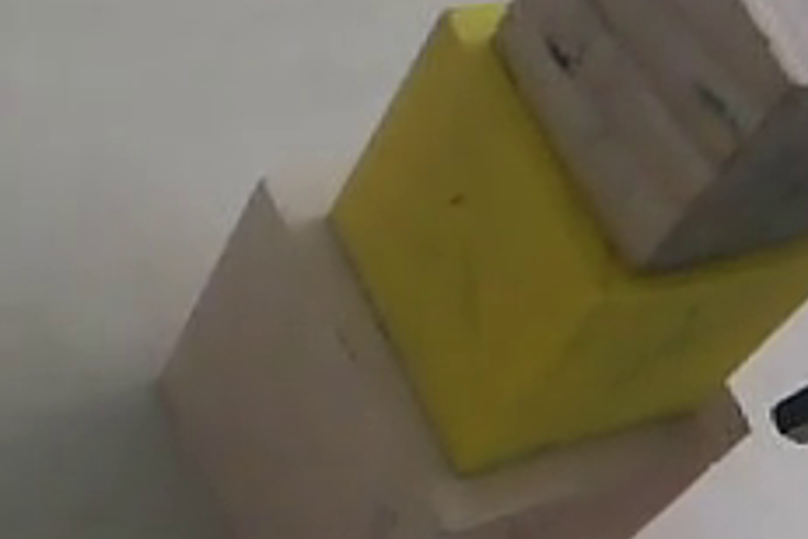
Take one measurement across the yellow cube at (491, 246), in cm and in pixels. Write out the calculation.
Physical span ≈ 8.0 cm
Endpoints: (361, 163), (718, 391)
Span in pixels = √((718 - 361)² + (391 - 163)²) = 424 px
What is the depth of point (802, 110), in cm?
24.9
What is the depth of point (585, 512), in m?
0.344
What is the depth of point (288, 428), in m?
0.345
